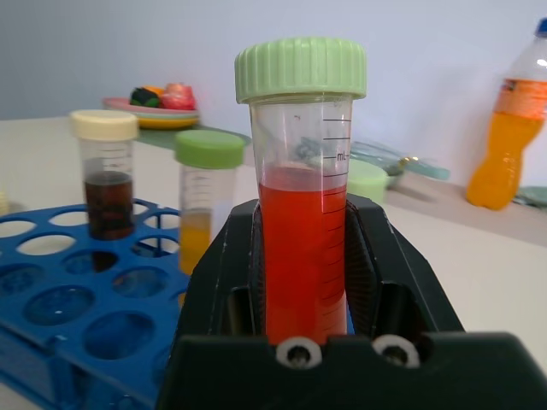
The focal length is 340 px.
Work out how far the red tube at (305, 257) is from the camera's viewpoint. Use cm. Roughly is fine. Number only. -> 9
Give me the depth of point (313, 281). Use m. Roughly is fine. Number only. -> 0.09
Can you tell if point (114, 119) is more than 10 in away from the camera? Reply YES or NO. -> NO.
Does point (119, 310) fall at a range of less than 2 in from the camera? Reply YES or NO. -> NO.
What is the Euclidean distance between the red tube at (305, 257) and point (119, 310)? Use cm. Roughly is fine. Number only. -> 10
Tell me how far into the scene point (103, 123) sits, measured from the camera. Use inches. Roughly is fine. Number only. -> 7
